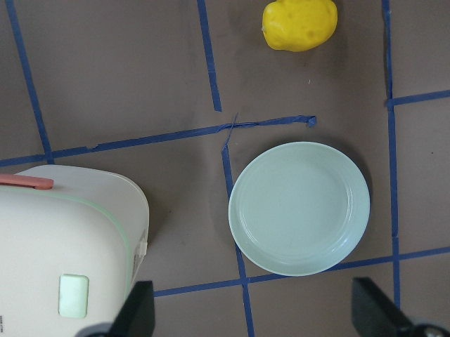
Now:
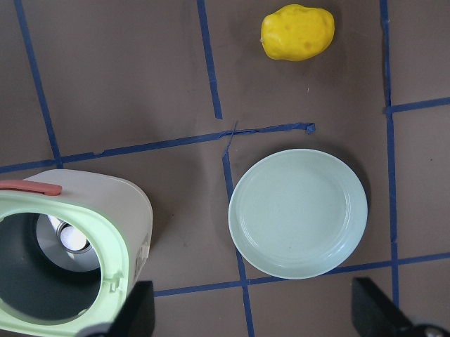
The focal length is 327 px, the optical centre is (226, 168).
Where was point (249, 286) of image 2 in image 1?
[249, 284]
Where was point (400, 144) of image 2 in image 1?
[401, 137]
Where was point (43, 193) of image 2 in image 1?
[34, 187]
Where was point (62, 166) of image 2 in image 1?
[53, 161]
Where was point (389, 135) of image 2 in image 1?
[390, 127]
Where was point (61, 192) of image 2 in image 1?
[53, 186]
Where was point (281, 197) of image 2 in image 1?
[282, 192]
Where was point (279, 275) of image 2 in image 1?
[280, 272]
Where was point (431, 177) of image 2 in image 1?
[432, 171]
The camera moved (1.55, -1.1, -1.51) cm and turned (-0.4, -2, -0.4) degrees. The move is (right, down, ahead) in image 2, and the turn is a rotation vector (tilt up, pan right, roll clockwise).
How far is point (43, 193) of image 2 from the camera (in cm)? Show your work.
Match in image 1: (34, 187)
Lens distortion: small
With the camera's turn undone = (34, 187) rotated by (0.4, 2, 0.4) degrees = (49, 183)
Shift in y = 183 - 193 = -10 px
Pixels from centre = 183 - 168 = 15 px
Depth = (focal length × move down - pixels from centre × move ahead) / shift = (327 × (-1.1) - 15 × (-1.51)) / (-10) = (-359.7 - (-22.65)) / (-10) = -337.05 / (-10) = 33.7 cm
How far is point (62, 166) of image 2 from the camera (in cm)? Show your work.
Match in image 1: (53, 161)
Lens distortion: small
With the camera's turn undone = (53, 161) rotated by (0.4, 2, 0.4) degrees = (67, 158)
Shift in y = 158 - 166 = -8 px, too small to triangulate
Depth by eye ≈ 48.2 cm
